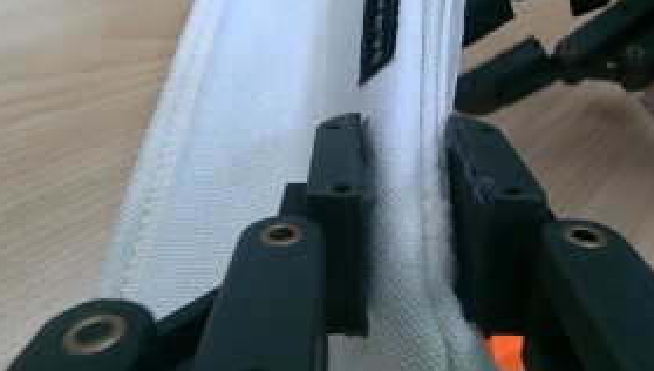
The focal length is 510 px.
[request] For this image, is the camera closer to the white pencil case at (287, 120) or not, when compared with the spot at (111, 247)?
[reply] No.
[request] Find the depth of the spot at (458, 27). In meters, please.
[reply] 0.142 m.
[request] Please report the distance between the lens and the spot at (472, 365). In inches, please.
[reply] 3.4 in.
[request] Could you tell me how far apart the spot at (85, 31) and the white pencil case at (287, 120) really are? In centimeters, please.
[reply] 8.9 cm.
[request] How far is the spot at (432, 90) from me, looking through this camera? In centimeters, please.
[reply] 12.2 cm.
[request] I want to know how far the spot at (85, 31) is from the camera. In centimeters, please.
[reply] 20.7 cm.
